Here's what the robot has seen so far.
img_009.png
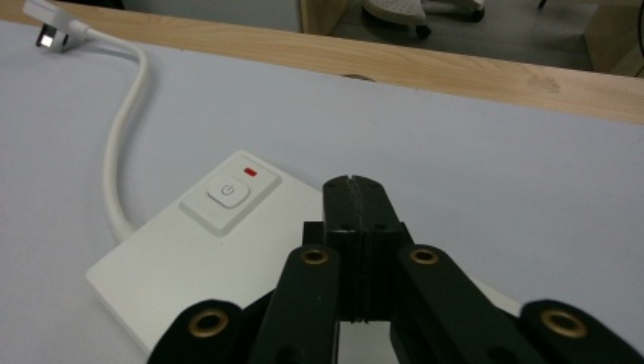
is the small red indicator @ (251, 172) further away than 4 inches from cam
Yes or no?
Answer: Yes
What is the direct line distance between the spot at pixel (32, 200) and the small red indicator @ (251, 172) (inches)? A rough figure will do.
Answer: The vector from the spot at pixel (32, 200) to the small red indicator @ (251, 172) has a length of 5 inches.
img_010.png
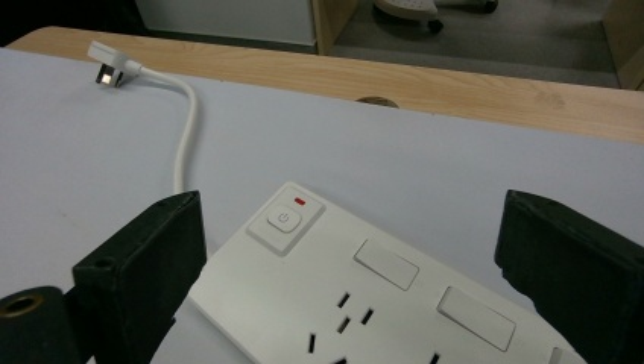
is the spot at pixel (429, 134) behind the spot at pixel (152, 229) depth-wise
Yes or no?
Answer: Yes
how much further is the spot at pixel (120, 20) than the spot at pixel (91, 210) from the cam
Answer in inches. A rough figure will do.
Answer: Compared with the spot at pixel (91, 210), the spot at pixel (120, 20) is farther from the lens by 41 inches.
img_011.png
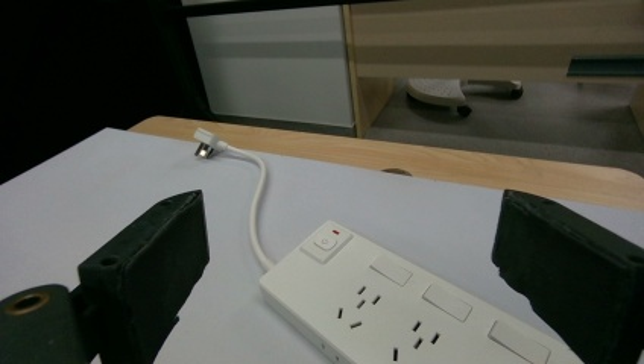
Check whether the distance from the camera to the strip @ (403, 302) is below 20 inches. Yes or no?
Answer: Yes
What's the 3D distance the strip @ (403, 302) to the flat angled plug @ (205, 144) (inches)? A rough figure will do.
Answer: The segment joining the strip @ (403, 302) and the flat angled plug @ (205, 144) has a length of 14 inches.
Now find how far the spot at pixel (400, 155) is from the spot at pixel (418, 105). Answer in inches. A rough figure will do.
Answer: The real-world distance between the spot at pixel (418, 105) and the spot at pixel (400, 155) is approximately 63 inches.
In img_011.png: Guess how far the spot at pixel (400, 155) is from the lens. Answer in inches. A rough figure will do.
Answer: The camera is separated from the spot at pixel (400, 155) by 17 inches.
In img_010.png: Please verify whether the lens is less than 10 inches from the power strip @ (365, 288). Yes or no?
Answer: Yes
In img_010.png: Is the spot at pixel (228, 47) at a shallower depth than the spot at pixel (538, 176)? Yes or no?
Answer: No
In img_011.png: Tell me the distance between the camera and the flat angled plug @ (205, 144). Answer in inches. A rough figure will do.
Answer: Seen from the camera, the flat angled plug @ (205, 144) lies at a depth of 18 inches.
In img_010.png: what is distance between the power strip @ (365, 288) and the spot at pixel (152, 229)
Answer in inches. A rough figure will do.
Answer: The direct distance between the power strip @ (365, 288) and the spot at pixel (152, 229) works out to 4 inches.
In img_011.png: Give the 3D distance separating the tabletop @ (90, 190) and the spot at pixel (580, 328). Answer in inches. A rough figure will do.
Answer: The distance separating the tabletop @ (90, 190) and the spot at pixel (580, 328) is roughly 21 inches.
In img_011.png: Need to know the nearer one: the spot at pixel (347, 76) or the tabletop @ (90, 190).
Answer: Looking at the spot at pixel (347, 76) and the tabletop @ (90, 190), what sits nearer the lens is the tabletop @ (90, 190).
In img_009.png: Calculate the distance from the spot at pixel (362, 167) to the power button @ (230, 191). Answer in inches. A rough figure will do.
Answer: The spot at pixel (362, 167) and the power button @ (230, 191) sit about 3 inches from each other.
